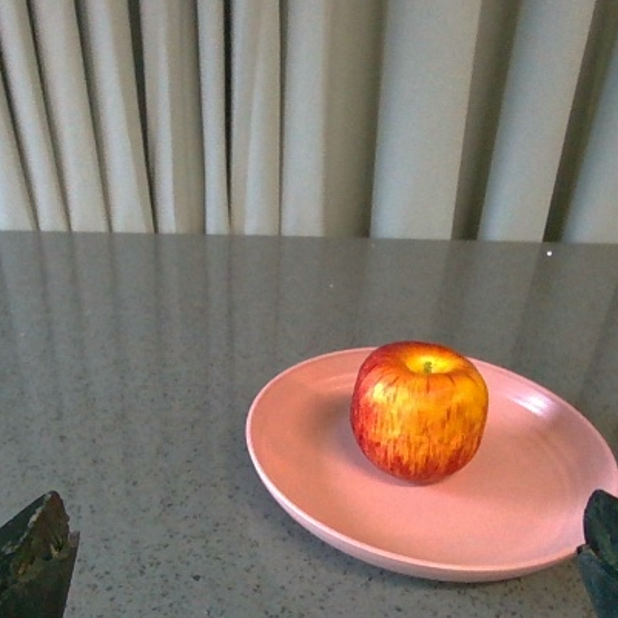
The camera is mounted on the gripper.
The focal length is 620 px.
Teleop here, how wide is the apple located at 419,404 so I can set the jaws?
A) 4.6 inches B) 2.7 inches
B
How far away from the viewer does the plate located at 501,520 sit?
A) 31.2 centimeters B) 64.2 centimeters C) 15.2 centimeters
A
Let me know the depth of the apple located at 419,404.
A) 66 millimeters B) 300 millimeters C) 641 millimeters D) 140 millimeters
B
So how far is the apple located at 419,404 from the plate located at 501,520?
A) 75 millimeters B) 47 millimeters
A
